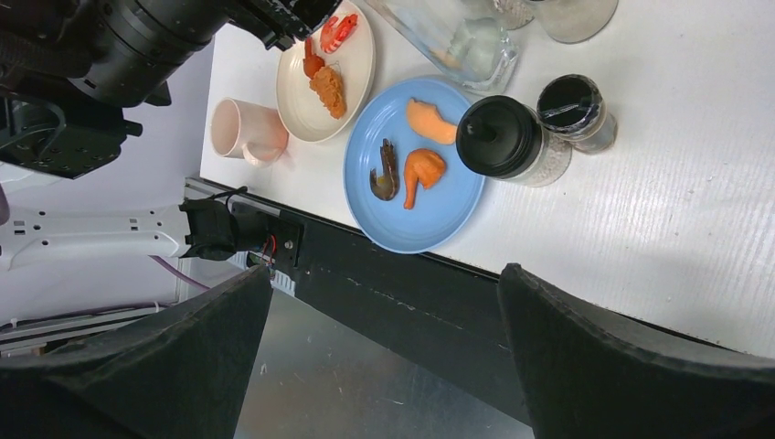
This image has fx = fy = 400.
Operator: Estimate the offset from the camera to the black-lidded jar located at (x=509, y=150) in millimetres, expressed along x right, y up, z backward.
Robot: 90, 54, -292
